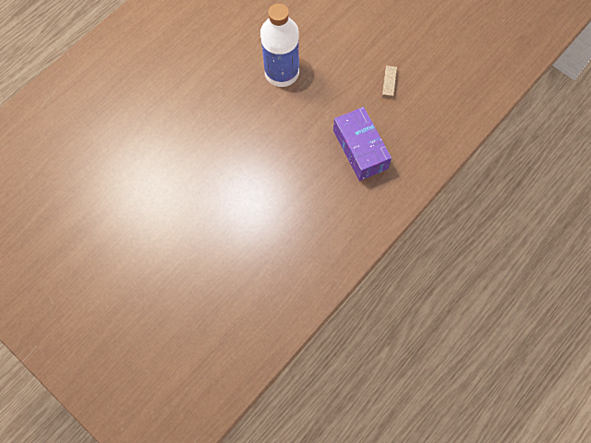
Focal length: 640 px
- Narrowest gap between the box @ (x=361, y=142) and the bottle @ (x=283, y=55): 11.3 centimetres
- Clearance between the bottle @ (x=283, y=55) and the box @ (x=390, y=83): 14.6 centimetres
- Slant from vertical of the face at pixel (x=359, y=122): 90 deg
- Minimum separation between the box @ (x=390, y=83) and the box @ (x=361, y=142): 5.4 centimetres
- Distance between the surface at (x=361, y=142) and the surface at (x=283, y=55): 18.4 centimetres
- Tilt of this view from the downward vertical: 20 deg
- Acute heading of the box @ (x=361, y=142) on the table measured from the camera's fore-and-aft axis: 22 deg
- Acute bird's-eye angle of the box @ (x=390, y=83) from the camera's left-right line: 81 deg
